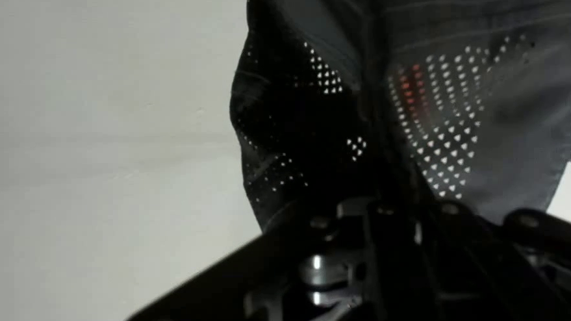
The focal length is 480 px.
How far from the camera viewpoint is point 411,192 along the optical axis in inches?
5.73

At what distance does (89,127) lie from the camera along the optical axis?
80.4 cm

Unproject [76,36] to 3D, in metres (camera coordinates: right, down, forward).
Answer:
(-0.350, -0.210, 0.815)

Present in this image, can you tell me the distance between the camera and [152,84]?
0.777m

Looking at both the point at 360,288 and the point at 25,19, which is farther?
the point at 25,19

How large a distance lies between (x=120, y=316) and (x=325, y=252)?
2.495ft

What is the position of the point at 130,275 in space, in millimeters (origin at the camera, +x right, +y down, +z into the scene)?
(-247, 184, 782)

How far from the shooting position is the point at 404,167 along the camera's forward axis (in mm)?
162

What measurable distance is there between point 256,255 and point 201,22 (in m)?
0.704

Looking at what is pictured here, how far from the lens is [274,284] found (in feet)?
0.341

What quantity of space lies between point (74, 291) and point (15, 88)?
0.361m

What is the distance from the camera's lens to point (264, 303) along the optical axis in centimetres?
10.3

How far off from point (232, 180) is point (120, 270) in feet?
0.789

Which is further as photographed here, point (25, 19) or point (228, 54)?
point (25, 19)

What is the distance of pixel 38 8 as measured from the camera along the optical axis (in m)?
0.836

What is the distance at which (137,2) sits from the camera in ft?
2.586
